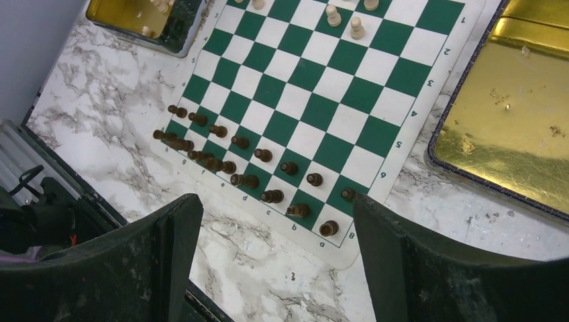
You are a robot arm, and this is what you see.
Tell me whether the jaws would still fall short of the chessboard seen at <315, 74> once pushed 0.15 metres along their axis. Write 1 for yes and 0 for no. 1
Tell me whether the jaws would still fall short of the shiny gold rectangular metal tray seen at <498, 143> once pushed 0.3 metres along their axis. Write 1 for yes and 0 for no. 0
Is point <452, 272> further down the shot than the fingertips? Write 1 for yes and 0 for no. 1.
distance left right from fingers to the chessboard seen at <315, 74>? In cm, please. Right 4.1 centimetres.
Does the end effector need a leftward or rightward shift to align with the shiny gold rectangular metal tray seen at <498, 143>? Right.
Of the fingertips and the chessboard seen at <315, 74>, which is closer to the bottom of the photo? The fingertips.
